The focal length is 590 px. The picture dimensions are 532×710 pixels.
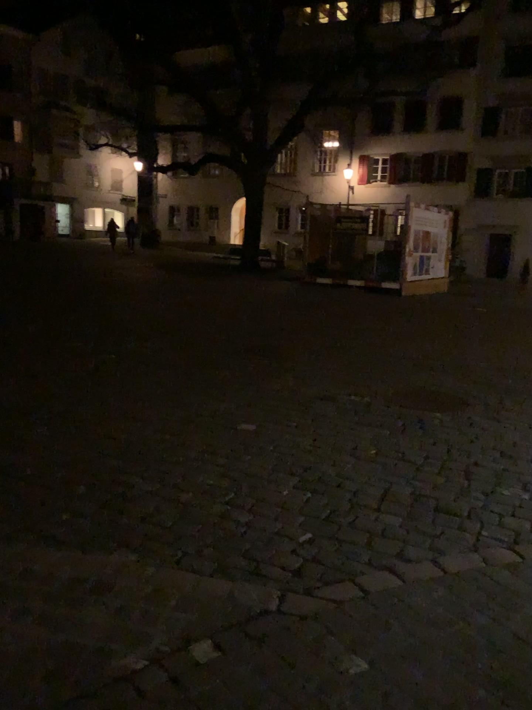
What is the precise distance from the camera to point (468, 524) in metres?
3.03

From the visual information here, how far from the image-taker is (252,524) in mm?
3006

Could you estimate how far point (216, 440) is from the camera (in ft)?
13.5

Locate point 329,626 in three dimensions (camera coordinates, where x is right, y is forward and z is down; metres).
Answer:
(0.24, 2.20, 1.04)

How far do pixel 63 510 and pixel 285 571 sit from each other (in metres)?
1.21

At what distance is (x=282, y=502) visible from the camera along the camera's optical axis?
3.26 metres

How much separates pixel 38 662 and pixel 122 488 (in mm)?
1388

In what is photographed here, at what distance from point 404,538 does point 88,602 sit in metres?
1.50

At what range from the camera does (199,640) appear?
6.90ft

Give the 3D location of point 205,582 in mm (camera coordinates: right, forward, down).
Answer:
(-252, 2475, 989)

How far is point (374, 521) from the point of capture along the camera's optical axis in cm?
306

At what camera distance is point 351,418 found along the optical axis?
4.71 meters

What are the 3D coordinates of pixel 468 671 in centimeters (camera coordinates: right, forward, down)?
(68, 197, 109)

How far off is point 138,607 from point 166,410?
2.50m

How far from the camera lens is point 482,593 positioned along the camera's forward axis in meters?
2.42

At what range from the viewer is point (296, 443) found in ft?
13.6

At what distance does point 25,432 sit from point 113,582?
1.97 meters
